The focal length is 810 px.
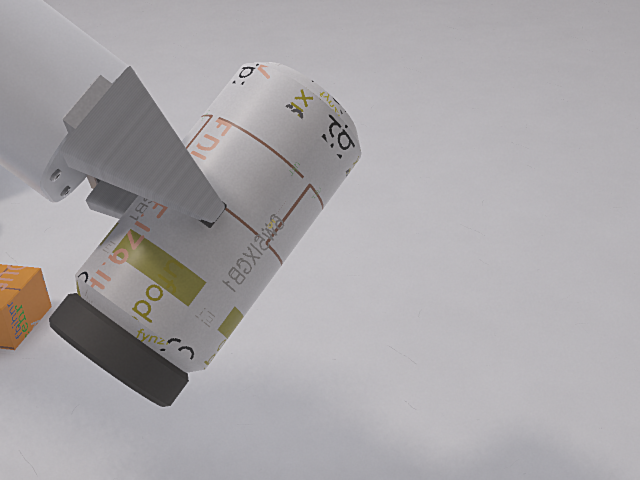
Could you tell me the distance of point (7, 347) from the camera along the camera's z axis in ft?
1.82

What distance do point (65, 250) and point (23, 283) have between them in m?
0.10

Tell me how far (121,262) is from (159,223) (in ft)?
0.06

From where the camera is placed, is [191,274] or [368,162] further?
[368,162]

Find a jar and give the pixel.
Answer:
[195,270]

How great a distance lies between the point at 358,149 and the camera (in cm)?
31.5

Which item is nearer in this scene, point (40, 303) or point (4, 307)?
point (4, 307)

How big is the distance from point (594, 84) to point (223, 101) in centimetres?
70.5

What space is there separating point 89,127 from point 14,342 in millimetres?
352

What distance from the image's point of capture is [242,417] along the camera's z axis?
1.606 ft

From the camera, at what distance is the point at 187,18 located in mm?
1213

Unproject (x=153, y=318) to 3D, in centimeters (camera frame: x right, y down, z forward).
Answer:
(-5.7, 2.7, 27.7)

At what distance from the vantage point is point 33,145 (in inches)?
10.72

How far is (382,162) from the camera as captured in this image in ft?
2.53

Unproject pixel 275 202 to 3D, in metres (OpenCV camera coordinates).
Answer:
(-0.016, -0.014, 0.293)

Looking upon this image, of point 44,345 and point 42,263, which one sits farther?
point 42,263

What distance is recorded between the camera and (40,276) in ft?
1.90

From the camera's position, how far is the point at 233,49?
1.08 metres
